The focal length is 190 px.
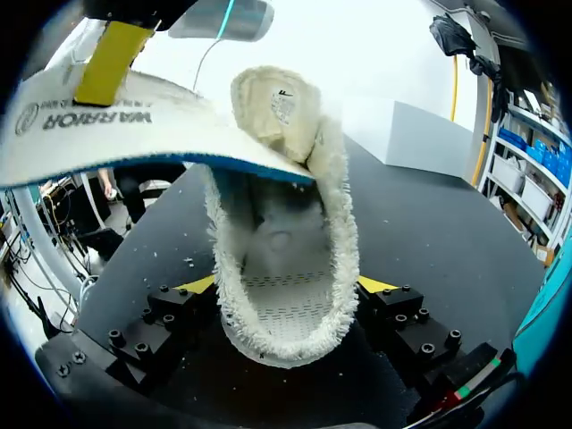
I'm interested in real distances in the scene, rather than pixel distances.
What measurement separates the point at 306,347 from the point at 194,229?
156 mm

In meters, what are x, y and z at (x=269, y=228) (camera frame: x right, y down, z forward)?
(-0.014, 0.014, 0.158)

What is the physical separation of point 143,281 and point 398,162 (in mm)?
461

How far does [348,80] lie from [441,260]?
1.36 meters

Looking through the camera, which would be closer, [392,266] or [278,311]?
[278,311]

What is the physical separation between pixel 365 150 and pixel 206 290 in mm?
471

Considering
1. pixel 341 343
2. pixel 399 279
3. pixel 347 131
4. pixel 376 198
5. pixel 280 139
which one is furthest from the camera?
pixel 347 131

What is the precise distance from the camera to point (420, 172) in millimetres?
334

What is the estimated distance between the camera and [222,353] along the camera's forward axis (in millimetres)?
81

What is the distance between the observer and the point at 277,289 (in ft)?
0.36

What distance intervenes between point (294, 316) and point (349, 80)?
56.57 inches

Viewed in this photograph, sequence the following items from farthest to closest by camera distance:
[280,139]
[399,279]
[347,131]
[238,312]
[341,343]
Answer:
[347,131]
[280,139]
[399,279]
[341,343]
[238,312]

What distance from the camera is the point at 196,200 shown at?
218mm

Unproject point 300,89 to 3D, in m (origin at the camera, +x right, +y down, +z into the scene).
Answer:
(0.012, -0.095, 0.124)

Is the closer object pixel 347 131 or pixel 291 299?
pixel 291 299

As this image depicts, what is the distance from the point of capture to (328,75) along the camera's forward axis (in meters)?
1.04

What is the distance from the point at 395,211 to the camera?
0.673ft

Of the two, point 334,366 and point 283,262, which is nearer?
point 334,366

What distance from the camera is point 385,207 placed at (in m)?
0.21

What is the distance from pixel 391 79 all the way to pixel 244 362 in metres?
1.59

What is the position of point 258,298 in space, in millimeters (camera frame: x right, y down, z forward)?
(-16, 52, 104)

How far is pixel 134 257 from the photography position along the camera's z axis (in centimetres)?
13.2

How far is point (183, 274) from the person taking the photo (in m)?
0.12
